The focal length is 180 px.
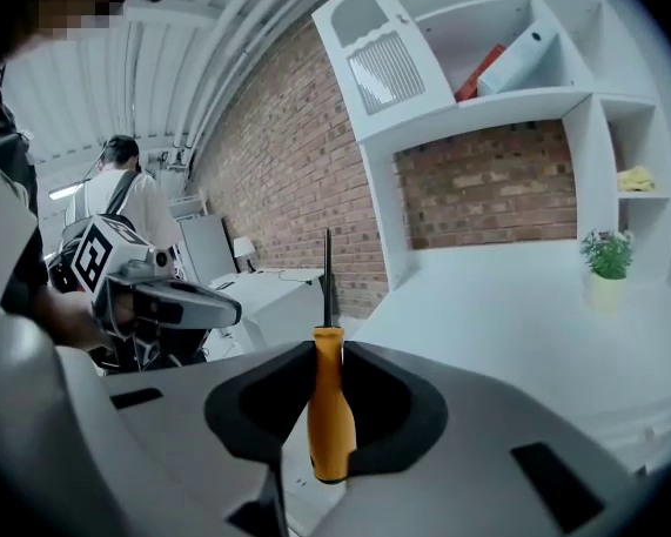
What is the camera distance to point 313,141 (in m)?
0.896

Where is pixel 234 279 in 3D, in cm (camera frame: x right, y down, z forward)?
(-95.9, 11.0, 155.1)

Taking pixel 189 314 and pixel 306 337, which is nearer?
pixel 189 314

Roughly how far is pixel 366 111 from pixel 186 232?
2.161 meters

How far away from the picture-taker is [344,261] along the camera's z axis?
108.9 cm

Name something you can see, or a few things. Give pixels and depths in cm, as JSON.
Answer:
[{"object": "screwdriver", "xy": [330, 414], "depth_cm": 10.2}]

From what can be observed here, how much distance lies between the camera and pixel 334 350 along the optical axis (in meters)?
0.109

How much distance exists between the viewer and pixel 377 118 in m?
0.401

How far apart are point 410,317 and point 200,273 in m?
2.193

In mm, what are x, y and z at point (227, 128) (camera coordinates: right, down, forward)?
(-1140, -1460, 1365)

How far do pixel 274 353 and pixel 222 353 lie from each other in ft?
7.042

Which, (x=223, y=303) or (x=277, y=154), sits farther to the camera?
(x=277, y=154)

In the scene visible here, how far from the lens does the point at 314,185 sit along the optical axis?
1.014 m

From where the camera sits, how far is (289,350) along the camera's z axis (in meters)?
0.097

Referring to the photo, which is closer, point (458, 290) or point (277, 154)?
point (458, 290)

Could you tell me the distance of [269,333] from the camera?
84.1 cm

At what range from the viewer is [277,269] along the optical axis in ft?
4.920

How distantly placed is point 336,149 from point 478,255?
84.6 cm
